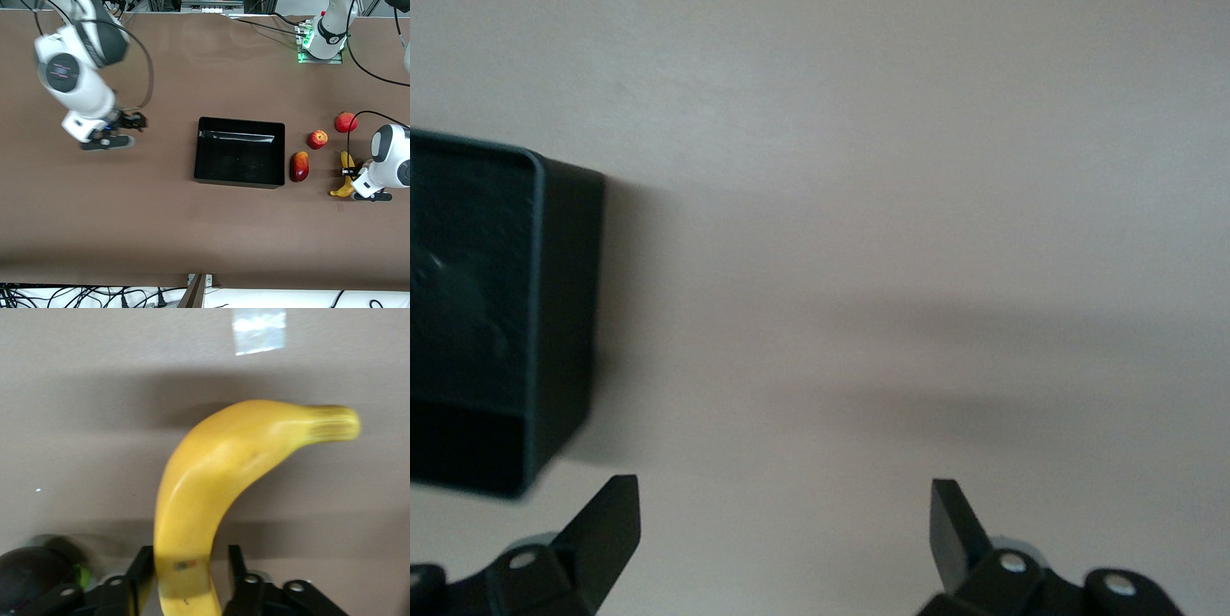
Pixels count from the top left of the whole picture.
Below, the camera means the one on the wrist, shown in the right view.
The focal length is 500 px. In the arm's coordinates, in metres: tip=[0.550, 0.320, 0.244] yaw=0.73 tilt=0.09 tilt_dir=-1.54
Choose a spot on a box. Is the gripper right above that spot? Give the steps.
Box: pixel (488, 322)
Spot straight below the gripper: (824, 326)
Offset right in the picture ≈ -0.286 m
Offset up in the picture ≈ 0.005 m
Picture right, in the arm's axes = (cos(yaw), sin(yaw)) = (cos(0.73), sin(0.73)) = (0.745, 0.667)
Picture up, in the arm's axes = (-sin(yaw), cos(yaw)) = (-0.667, 0.745)
Move = offset right × picture right + offset up × picture up = -0.286 × (0.745, 0.667) + 0.005 × (-0.667, 0.745) = (-0.216, -0.187) m
Goal = tip + move = (0.550, 0.320) + (-0.216, -0.187) = (0.334, 0.133) m
Distance to move = √((-0.216)² + (-0.187)²) = 0.286 m
Lined up (within 0.02 m)? 0.286 ≥ 0.02, so no
